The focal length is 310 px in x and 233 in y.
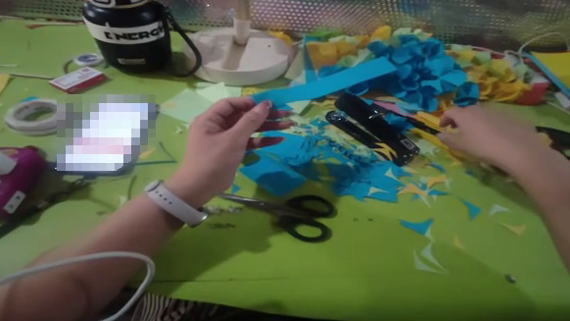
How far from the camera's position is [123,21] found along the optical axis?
409 mm

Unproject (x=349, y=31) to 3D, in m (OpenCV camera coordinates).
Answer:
(0.134, -0.353, 0.616)

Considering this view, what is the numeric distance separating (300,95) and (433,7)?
1.683ft

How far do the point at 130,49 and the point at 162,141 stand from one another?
21.2 centimetres

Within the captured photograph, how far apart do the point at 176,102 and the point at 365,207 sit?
334mm

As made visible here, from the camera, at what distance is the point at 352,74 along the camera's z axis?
505 millimetres

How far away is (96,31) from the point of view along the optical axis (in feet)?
1.342

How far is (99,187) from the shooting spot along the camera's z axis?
1.125ft

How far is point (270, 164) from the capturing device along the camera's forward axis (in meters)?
0.388

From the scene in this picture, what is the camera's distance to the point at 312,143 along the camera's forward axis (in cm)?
42.5

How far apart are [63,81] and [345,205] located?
1.563ft

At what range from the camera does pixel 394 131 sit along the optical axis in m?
0.405

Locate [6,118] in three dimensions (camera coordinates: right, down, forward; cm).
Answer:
(-36.1, -7.1, 37.9)

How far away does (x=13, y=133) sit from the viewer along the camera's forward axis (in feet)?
1.257

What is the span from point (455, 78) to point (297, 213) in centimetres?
38.8

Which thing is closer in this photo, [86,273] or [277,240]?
[86,273]

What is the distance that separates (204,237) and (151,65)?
0.368 meters

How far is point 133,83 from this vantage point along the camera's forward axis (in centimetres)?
47.5

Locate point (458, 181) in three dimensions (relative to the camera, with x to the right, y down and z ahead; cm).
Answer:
(22.7, 3.6, 41.1)

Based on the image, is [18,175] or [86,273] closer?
[86,273]
